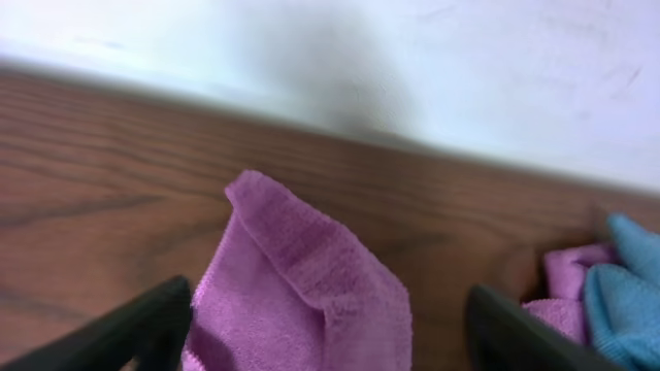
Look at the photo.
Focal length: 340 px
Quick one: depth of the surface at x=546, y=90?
23.1 cm

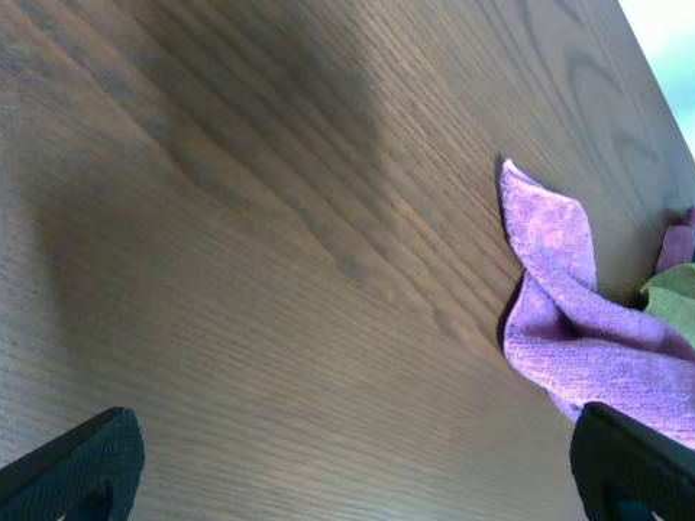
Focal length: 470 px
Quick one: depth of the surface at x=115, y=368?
17.9 cm

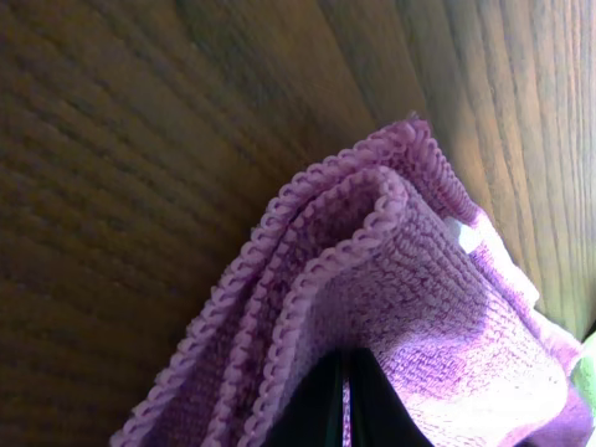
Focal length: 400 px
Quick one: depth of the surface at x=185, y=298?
6.9 cm

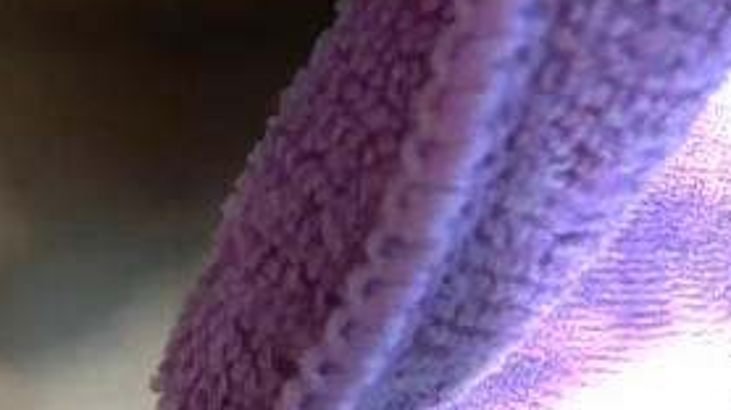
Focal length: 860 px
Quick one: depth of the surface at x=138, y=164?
9.8 cm

